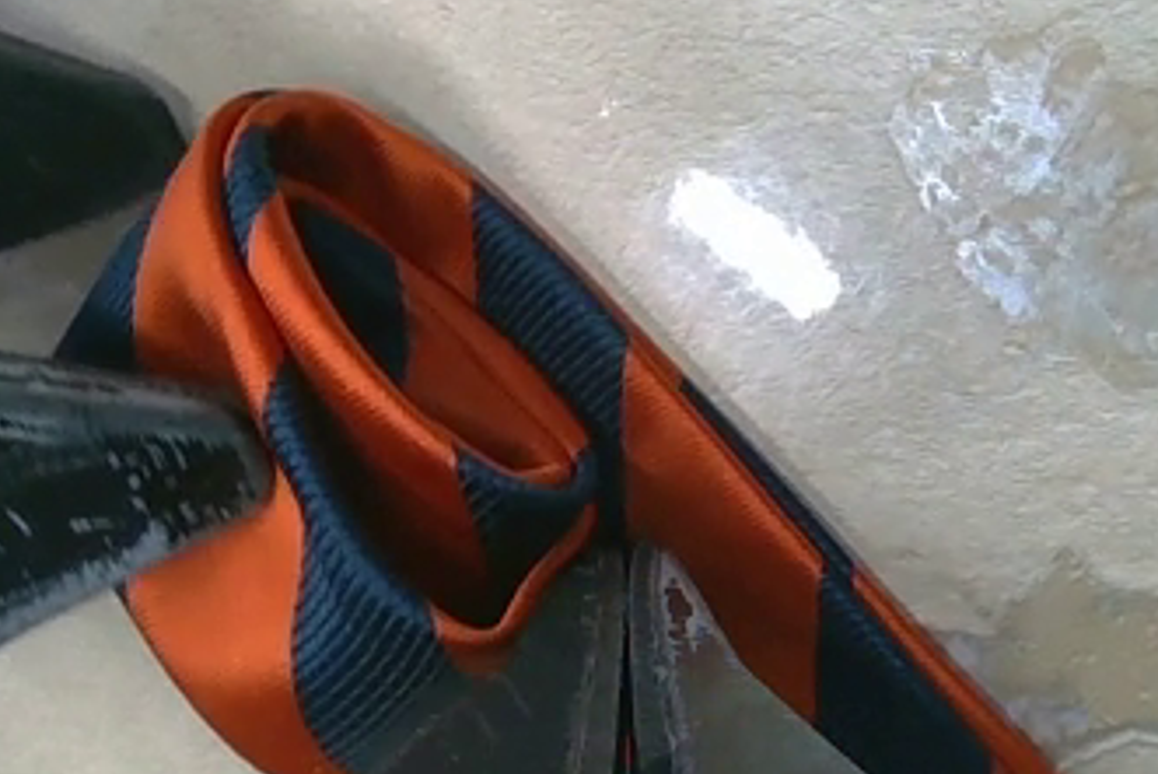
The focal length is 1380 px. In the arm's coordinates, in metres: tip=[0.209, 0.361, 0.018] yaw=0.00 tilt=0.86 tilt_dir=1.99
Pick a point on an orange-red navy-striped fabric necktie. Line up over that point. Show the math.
Orange-red navy-striped fabric necktie: at (348, 569)
Where the gripper would land: (627, 579)
Error right in the picture ~ -0.011 m
Error up in the picture ~ 0.007 m
Picture right, in the arm's axes = (cos(yaw), sin(yaw)) = (cos(0.00), sin(0.00)) = (1.000, 0.000)
Picture up, in the arm's axes = (-sin(yaw), cos(yaw)) = (0.000, 1.000)
Move = error right * picture right + error up * picture up = -0.011 * (1.000, 0.000) + 0.007 * (0.000, 1.000) = (-0.011, 0.007) m
New position = tip + move = (0.209, 0.361) + (-0.011, 0.007) = (0.198, 0.368) m
Distance to move = sqrt((-0.011)**2 + 0.007**2) = 0.013 m
Lined up already (within 0.02 m)? 0.013 < 0.02, so yes
